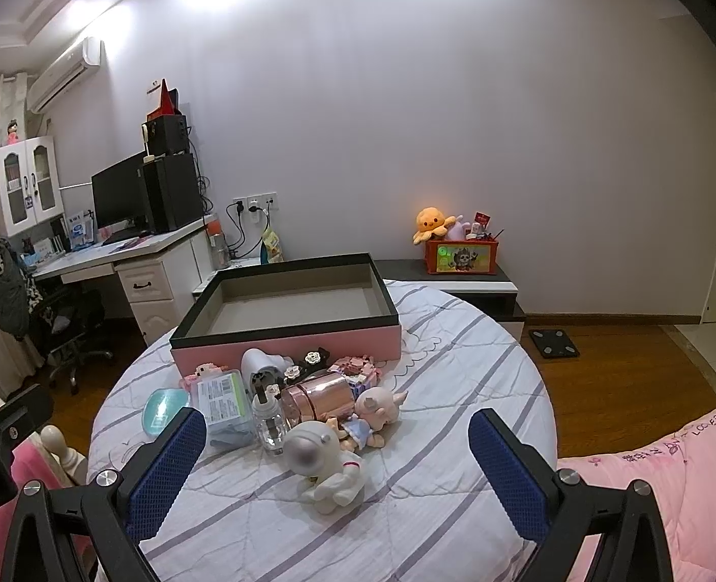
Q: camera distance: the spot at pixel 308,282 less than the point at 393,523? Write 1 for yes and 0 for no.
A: 0
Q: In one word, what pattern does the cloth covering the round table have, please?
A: Striped
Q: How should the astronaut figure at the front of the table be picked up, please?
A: Gently, around its body
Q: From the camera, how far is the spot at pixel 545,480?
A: 0.2 ft
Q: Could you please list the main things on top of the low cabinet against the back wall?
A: Orange plush toy, purple toy, red box
